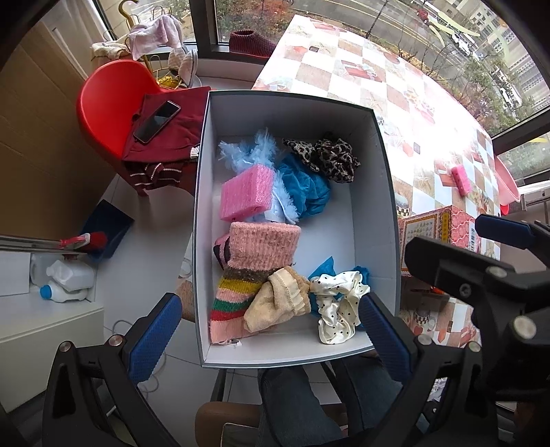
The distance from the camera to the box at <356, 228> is 28cm.
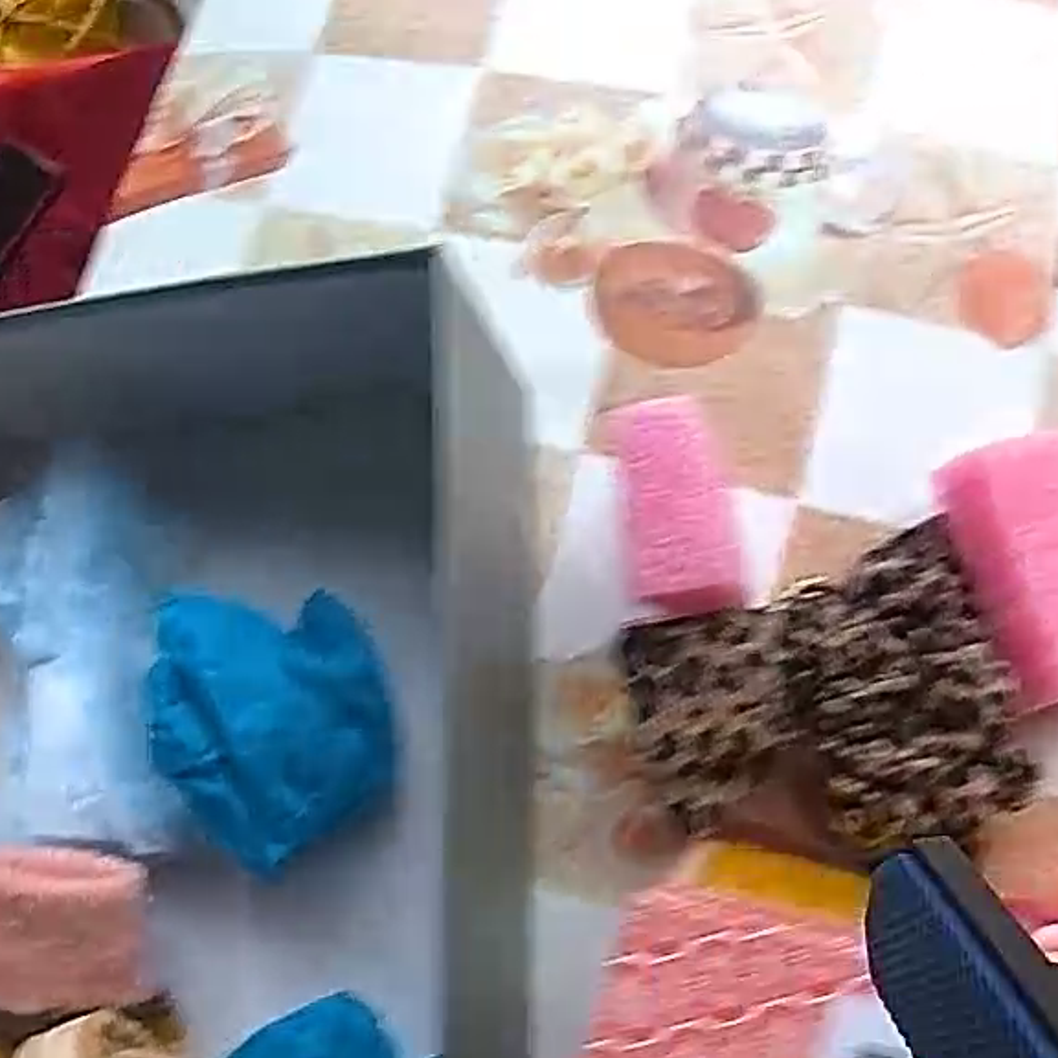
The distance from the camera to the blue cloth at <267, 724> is 28cm.
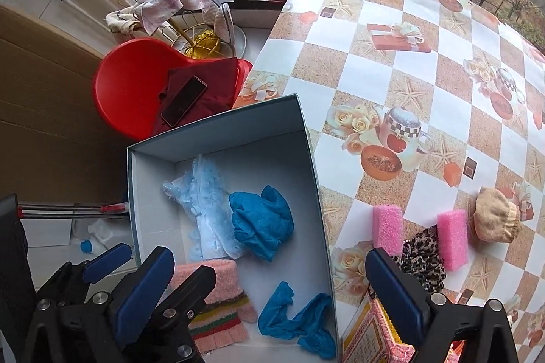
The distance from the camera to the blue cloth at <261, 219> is 22cm.
